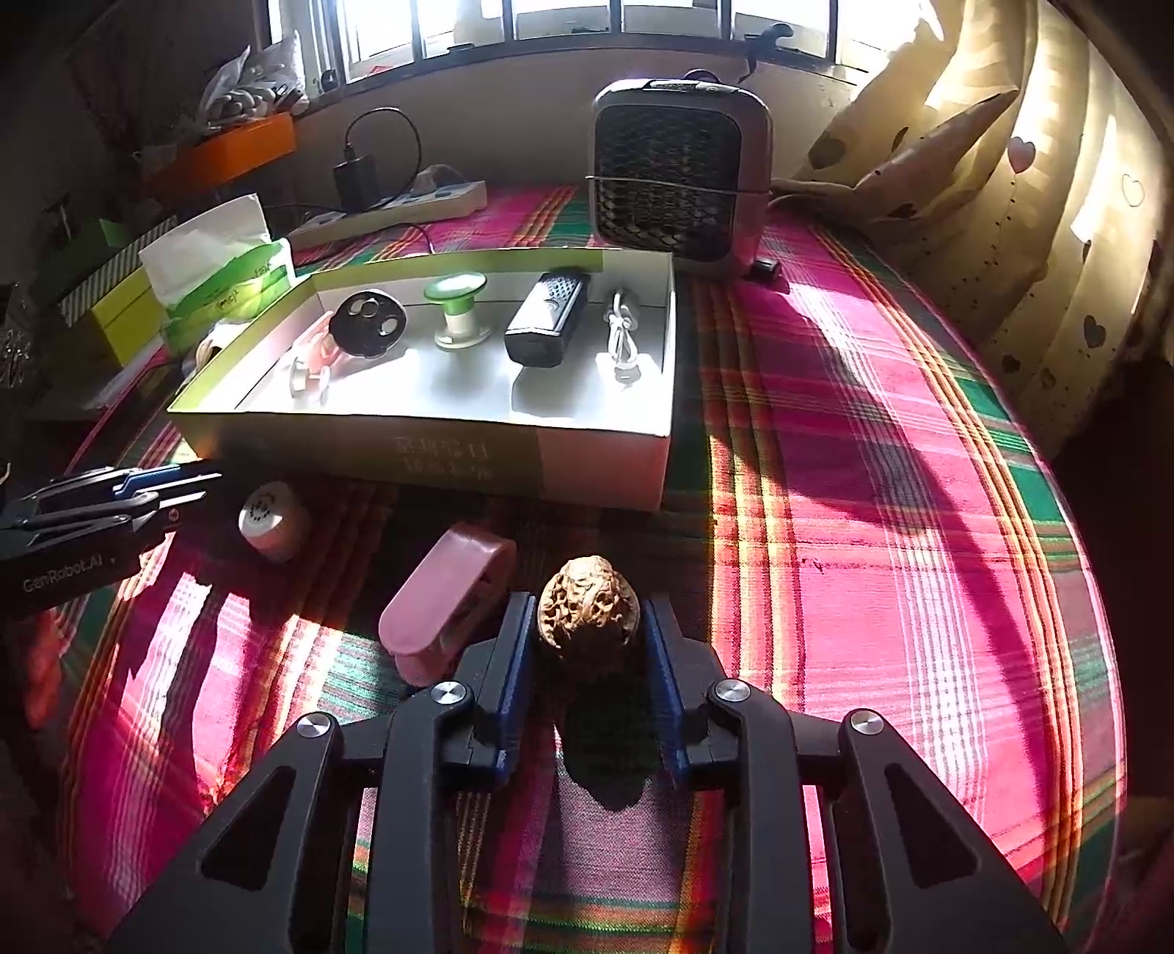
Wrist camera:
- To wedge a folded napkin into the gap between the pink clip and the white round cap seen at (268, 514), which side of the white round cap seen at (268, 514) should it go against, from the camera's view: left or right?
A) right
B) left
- A
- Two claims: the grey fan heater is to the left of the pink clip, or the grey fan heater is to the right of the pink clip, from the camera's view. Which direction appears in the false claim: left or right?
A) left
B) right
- A
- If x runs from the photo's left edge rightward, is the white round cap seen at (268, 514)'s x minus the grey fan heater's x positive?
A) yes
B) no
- B
